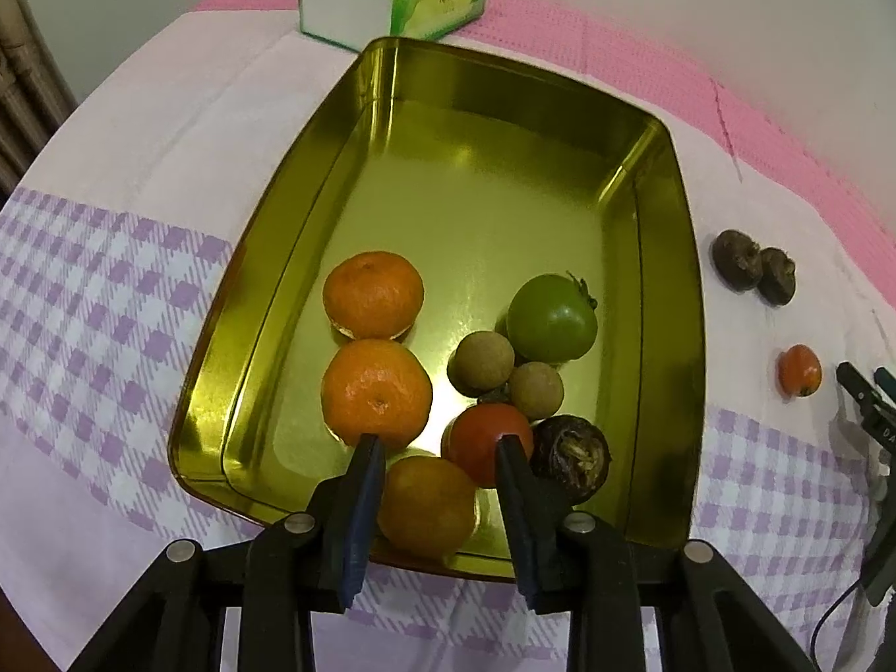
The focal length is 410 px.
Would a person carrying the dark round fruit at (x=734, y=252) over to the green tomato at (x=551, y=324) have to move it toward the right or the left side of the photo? Left.
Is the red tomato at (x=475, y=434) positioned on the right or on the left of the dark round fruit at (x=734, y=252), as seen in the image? Left.
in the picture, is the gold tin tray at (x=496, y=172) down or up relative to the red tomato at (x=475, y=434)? Up.
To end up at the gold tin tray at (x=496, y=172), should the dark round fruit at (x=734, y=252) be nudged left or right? Left.
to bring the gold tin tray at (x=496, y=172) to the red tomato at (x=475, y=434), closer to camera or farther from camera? Closer.
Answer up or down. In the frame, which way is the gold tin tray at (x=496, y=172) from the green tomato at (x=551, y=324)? Up.
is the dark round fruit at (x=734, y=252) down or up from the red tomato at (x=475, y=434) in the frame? Up.
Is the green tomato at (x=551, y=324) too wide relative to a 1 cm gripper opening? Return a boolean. True
